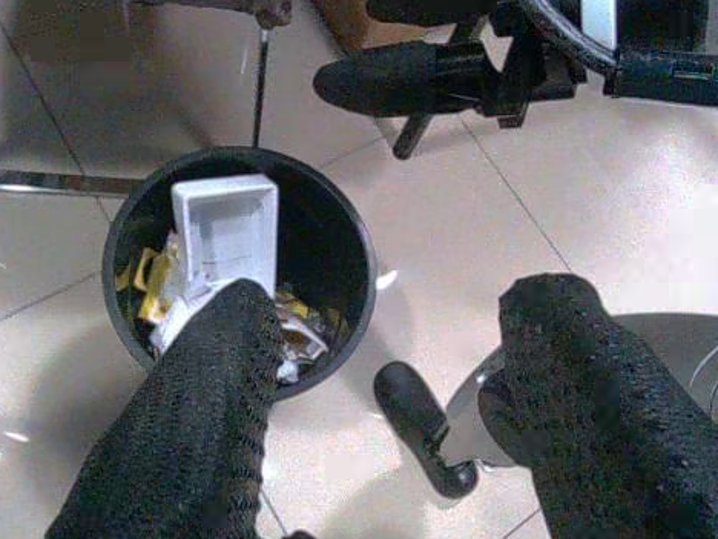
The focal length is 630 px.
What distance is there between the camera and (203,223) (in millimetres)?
612

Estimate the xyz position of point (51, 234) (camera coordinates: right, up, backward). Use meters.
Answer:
(-0.382, 0.044, -0.761)

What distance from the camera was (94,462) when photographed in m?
0.065

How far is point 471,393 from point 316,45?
0.613 meters

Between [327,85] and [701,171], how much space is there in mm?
1027

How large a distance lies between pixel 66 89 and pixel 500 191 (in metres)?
0.635

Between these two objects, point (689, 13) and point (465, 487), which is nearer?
point (689, 13)

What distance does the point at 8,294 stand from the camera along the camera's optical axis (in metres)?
0.729

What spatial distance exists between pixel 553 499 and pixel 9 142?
86.6 centimetres

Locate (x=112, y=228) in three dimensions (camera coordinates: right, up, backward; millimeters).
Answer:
(-219, 37, -548)

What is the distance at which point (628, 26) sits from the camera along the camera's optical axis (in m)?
0.198

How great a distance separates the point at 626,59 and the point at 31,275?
2.428 feet

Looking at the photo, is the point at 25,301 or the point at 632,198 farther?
the point at 632,198

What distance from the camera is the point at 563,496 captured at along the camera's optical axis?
78mm

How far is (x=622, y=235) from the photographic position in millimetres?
994

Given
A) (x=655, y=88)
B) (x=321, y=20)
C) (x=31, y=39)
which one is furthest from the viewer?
(x=321, y=20)

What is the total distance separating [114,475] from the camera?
62 mm

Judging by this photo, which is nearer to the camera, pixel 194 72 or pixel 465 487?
pixel 465 487

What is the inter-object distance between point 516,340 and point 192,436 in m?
0.054

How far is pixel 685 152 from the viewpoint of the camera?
42.85 inches

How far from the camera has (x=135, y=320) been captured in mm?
620

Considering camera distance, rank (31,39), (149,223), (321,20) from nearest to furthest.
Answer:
(149,223) → (31,39) → (321,20)

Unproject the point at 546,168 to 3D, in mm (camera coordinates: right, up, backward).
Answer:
(296, 159, -997)
